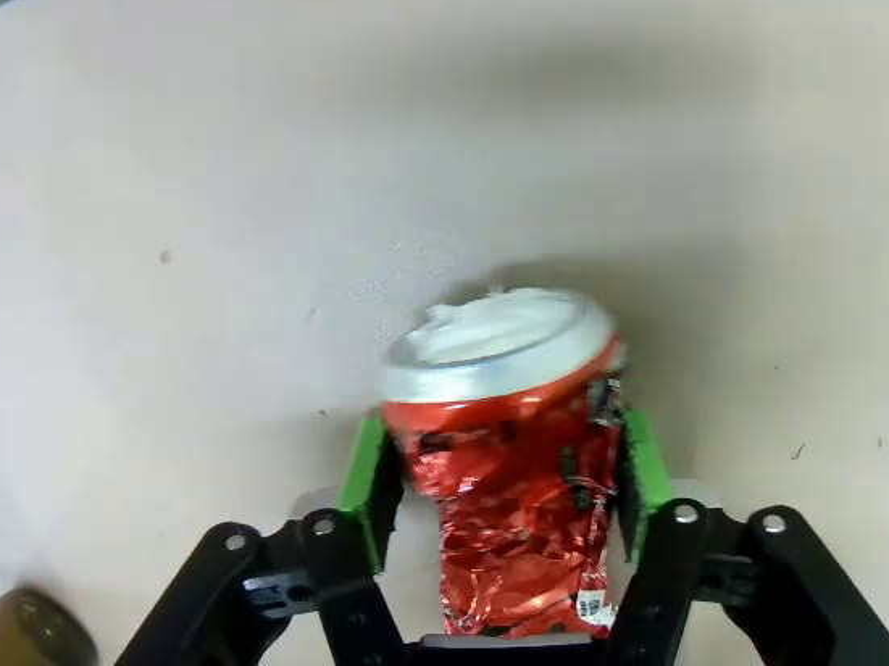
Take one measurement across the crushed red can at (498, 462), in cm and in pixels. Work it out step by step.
Real size: about 4.5 cm
Edge pixels: (406, 458), (612, 467)
Size in pixels = sqrt((612 - 406)^2 + (467 - 458)^2) = 206 px
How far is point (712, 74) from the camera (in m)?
0.142
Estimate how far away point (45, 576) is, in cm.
17.0
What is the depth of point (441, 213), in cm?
14.7
